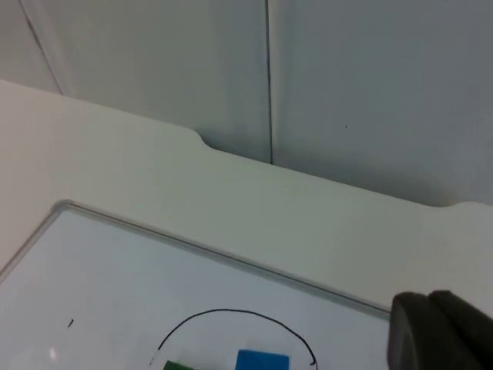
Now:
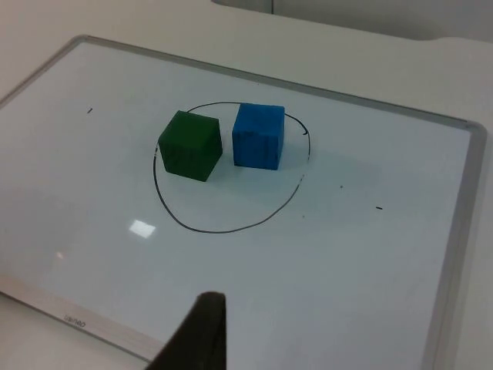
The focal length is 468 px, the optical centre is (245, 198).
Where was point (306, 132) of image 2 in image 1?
[313, 362]
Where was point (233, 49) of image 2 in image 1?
[229, 222]
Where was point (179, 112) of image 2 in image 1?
[169, 366]
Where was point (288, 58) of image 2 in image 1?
[290, 237]
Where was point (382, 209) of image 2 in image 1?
out of view
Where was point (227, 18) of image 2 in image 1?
[223, 173]
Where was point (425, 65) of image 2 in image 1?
[443, 249]
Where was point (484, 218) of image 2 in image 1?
out of view
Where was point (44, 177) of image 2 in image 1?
out of view
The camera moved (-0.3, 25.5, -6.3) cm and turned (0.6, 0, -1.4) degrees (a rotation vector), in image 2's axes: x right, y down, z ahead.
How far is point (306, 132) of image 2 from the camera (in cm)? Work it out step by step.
Match in image 1: (313, 362)
Lens distortion: small
With the camera's turn undone = (313, 362) rotated by (-0.6, 0, 1.4) degrees = (309, 369)
Parallax in y = 369 − 132 = 237 px
Pixels from centre = 369 − 198 = 171 px
Depth = (focal length × move down − pixels from centre × move ahead) / parallax = (468 × 25.5 − 171 × (-6.3)) / 237 = (11934 − (-1077.3)) / 237 = 13011.3 / 237 = 54.9 cm
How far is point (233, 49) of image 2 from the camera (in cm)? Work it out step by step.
Match in image 1: (229, 222)
Lens distortion: small
With the camera's turn undone = (229, 222) rotated by (-0.6, 0, 1.4) degrees = (228, 227)
Parallax in y = 227 − 49 = 178 px
Pixels from centre = 227 − 198 = 29 px
Depth = (focal length × move down − pixels from centre × move ahead) / parallax = (468 × 25.5 − 29 × (-6.3)) / 178 = (11934 − (-182.7)) / 178 = 12116.7 / 178 = 68.1 cm
